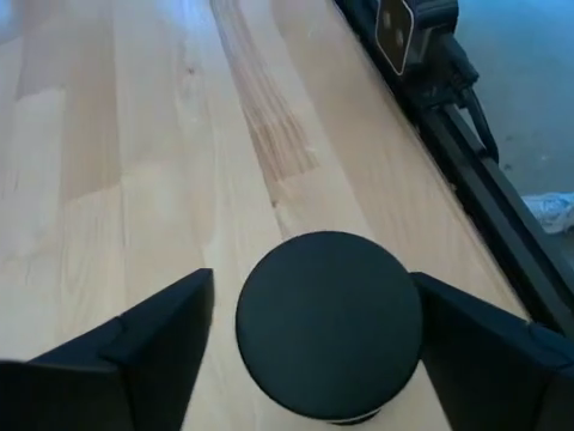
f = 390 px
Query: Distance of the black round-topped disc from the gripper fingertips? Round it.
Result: Approximately 2 cm.
